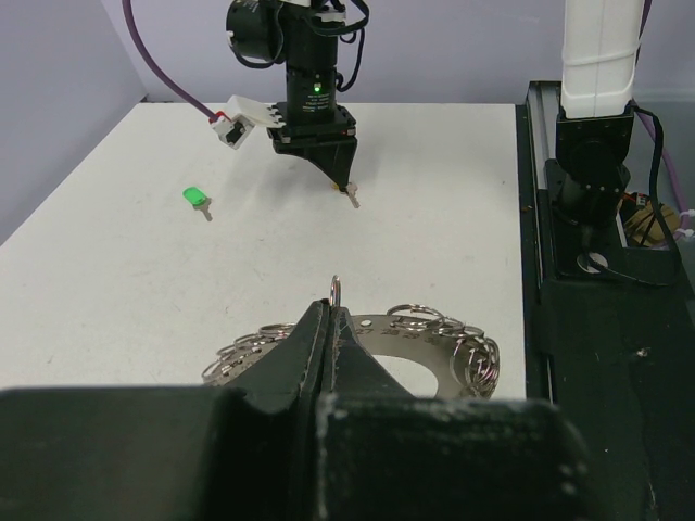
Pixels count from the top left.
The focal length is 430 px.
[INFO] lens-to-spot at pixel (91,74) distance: 73.9cm
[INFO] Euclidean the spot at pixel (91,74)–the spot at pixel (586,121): 77.9cm
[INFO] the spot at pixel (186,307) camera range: 49.0cm
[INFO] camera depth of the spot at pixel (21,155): 63.5cm
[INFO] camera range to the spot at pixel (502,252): 48.5cm
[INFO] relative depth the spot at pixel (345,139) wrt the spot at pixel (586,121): 12.4cm
